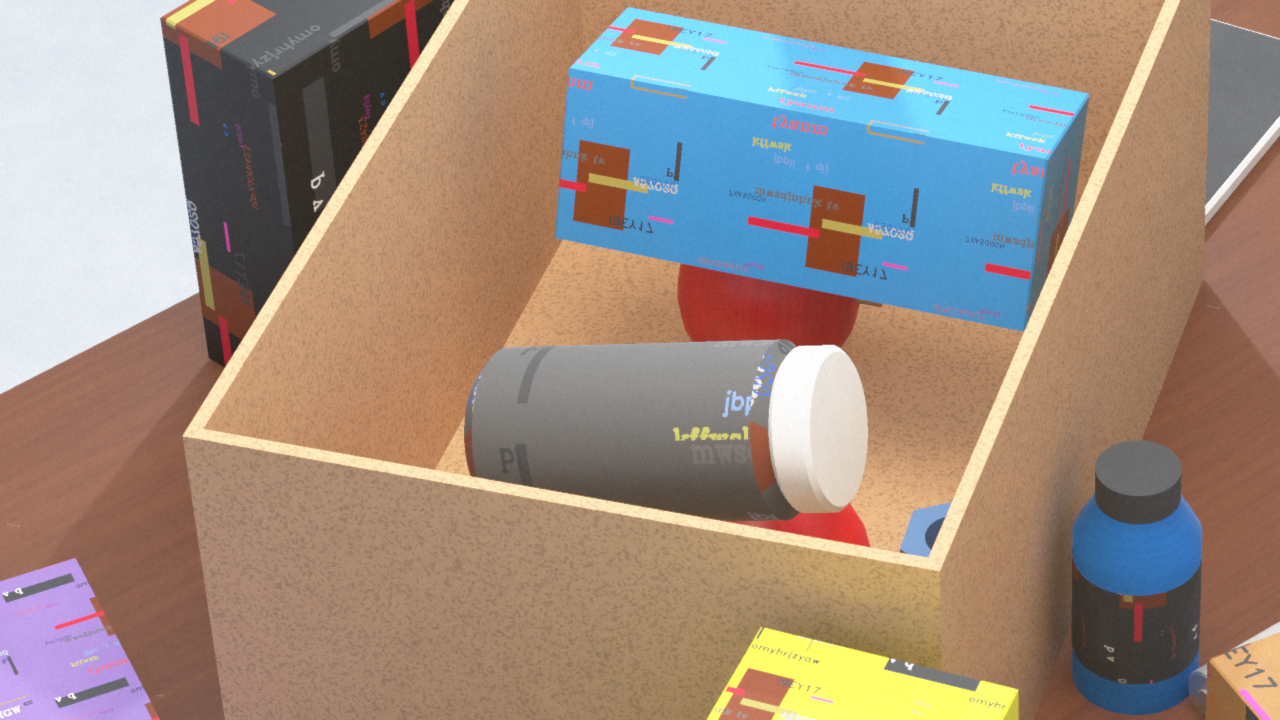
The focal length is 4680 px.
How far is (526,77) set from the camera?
1.821m

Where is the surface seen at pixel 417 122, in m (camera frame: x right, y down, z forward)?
(-0.081, -0.087, 1.709)

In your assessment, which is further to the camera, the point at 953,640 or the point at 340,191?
the point at 340,191

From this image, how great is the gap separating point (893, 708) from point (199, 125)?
44.0 cm

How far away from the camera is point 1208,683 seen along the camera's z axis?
62.96 inches

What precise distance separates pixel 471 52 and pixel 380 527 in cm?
26.8

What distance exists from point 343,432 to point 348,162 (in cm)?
13.1

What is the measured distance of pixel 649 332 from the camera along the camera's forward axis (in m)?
1.850

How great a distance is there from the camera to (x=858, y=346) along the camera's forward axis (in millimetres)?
1836

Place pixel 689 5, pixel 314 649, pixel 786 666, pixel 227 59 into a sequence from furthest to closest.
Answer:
pixel 689 5
pixel 227 59
pixel 314 649
pixel 786 666

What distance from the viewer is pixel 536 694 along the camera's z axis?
61.97 inches

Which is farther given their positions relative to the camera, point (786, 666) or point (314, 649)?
point (314, 649)

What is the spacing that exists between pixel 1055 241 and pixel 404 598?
1.003 ft

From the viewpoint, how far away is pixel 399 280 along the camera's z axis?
171.8 cm

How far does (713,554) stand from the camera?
1507 millimetres

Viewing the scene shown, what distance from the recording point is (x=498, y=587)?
5.080 feet

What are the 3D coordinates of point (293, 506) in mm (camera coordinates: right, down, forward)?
(-115, 49, 1556)
